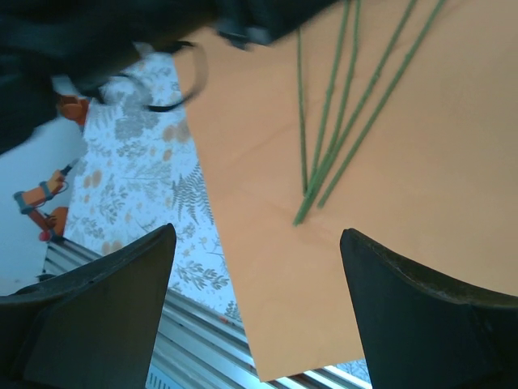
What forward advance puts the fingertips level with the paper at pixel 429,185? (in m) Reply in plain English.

The approach-axis offset between the TCP and the paper at pixel 429,185 is 0.12 m.

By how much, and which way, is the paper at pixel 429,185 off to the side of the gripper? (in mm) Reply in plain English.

With respect to the gripper tips, the lateral displacement of the paper at pixel 429,185 is 162 mm right.

